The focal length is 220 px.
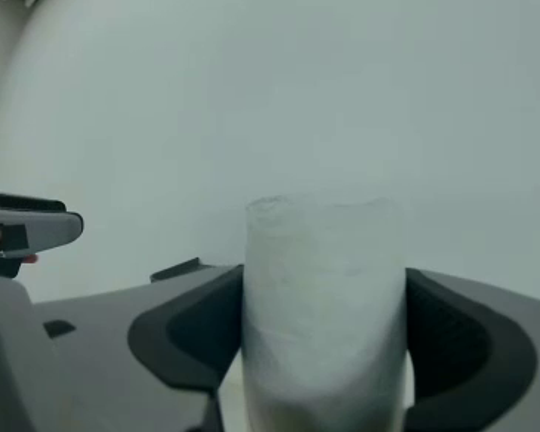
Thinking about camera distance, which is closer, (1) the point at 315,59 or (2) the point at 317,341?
(2) the point at 317,341

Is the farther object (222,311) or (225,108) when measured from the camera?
(225,108)

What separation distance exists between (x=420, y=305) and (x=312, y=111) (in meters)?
0.221

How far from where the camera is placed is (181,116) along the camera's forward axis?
11.98 inches

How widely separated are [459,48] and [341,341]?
0.322 metres

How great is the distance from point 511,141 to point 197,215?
40.2cm

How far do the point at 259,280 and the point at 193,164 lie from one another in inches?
9.54

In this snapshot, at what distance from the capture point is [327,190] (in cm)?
23.8

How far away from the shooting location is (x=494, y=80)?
0.145 meters

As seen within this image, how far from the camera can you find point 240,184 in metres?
0.276

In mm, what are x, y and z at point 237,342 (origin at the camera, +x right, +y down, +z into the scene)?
(-18, 63, 113)

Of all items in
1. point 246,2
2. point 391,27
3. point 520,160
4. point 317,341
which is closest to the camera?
point 317,341

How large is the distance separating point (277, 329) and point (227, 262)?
0.205 m

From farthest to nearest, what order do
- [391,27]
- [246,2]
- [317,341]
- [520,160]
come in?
[246,2] > [391,27] > [520,160] > [317,341]

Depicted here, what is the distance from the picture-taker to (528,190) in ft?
0.493

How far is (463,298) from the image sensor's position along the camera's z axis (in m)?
0.062

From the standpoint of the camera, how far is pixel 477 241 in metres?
0.183

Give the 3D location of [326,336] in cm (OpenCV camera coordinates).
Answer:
(2.1, 5.0, 8.9)

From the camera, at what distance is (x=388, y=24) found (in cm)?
18.3

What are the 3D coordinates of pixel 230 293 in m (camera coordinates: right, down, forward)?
(-0.018, 0.035, 0.103)

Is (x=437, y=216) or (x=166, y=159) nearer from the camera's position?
(x=437, y=216)

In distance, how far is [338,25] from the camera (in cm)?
20.8

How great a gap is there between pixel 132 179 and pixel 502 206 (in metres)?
0.512
